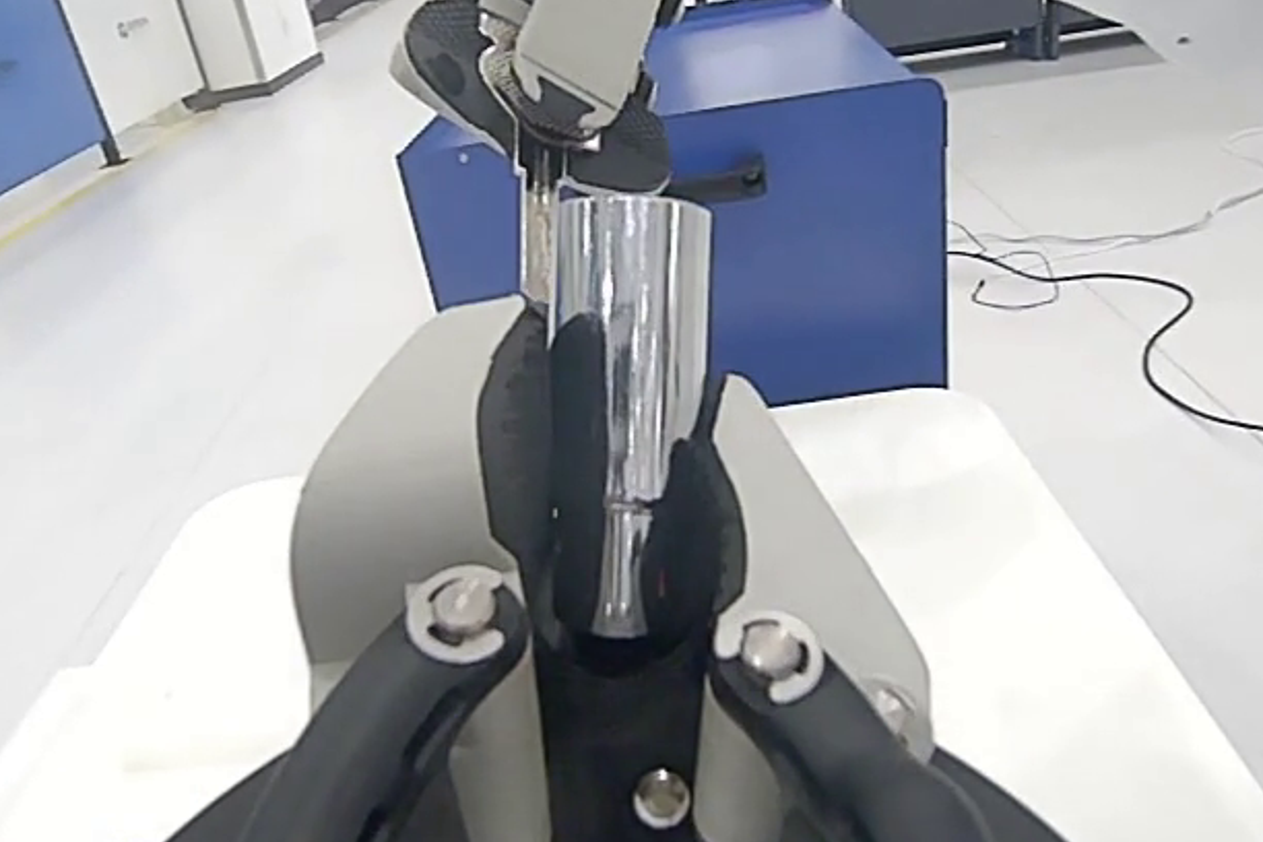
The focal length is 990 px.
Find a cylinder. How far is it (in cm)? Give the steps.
Pixel: (634, 263)
Edge pixels: (630, 197), (630, 636)
Apparent size = 636 − 197 = 439 px
True size ≈ 5.1 cm
Distance = focal length × true size ÷ apparent size = 990 × 5.1 ÷ 439 = 11.5 cm
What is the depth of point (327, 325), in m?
2.706
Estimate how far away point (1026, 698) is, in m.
0.468
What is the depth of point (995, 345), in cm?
207.5
